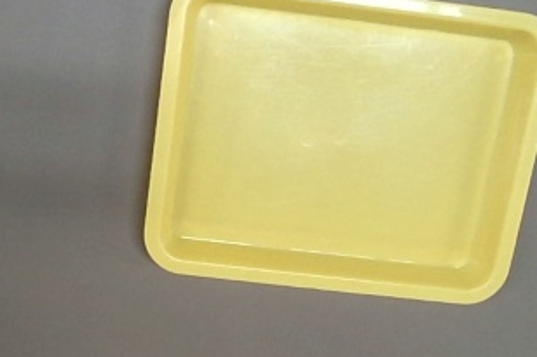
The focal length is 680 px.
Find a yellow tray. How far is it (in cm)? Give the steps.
Location: (346, 136)
Edge pixels: (157, 118), (532, 165)
Size in the image = sqrt((532 - 157)^2 + (165 - 118)^2) = 378 px
Physical size ≈ 33.2 cm
Distance from the camera = focal length * physical size / size in the image = 680 * 33.2 / 378 = 59.7 cm
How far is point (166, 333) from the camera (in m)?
0.644
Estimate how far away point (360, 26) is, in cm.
58.8
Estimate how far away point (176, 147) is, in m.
0.599
